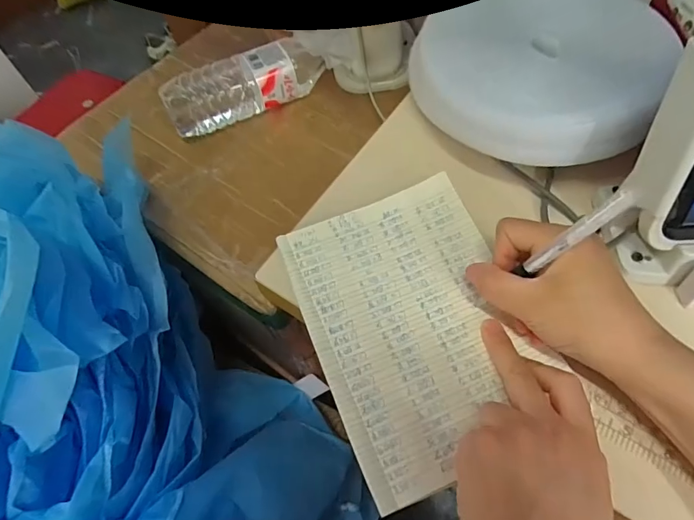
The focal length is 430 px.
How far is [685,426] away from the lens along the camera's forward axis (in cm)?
23.7

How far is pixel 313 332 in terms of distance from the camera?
31.0 cm

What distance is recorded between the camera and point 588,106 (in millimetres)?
315

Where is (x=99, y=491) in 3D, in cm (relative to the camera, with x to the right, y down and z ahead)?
(-17.7, 16.5, 30.7)

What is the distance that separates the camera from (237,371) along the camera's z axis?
552 mm

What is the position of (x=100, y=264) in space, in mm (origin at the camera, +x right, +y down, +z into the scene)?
(-191, 3, 333)

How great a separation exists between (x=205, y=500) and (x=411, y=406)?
7.57 inches

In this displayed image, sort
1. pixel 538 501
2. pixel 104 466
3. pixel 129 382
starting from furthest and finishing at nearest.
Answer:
pixel 129 382 > pixel 104 466 > pixel 538 501

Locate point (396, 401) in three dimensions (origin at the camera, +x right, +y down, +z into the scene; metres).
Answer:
(0.033, 0.095, 0.288)

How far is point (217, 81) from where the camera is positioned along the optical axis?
516 millimetres

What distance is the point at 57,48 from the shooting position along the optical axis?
1.973m

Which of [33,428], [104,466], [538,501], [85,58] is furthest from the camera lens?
[85,58]

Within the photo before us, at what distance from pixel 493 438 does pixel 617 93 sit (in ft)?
0.868

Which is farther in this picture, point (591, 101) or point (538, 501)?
point (591, 101)

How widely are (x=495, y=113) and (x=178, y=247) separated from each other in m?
0.332

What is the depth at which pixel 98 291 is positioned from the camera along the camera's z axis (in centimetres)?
32.4

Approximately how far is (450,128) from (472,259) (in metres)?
0.116

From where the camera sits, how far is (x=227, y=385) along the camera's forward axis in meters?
0.520

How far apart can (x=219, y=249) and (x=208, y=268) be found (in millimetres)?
22

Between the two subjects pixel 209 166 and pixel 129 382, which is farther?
pixel 209 166

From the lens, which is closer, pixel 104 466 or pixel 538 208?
pixel 104 466

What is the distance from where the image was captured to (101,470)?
0.304 metres

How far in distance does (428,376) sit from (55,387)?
0.232 m
